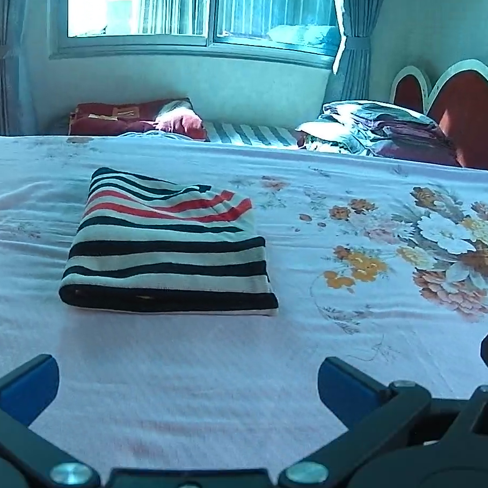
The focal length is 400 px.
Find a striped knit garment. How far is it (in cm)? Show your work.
Location: (167, 249)
Edge pixels: (74, 235), (266, 254)
Size in pixels = sqrt((266 - 74)^2 + (254 - 235)^2) = 193 px
Actual size ≈ 20.8 cm
Depth = focal length * actual size / size in pixels = 400 * 20.8 / 193 = 43.1 cm
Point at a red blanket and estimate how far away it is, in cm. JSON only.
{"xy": [135, 115], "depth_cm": 183.7}
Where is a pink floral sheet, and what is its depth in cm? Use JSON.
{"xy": [441, 244], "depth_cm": 56.8}
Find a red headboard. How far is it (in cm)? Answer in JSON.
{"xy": [479, 115], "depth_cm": 134.3}
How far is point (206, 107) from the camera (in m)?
2.08
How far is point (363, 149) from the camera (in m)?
1.34
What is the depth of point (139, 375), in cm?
32.7
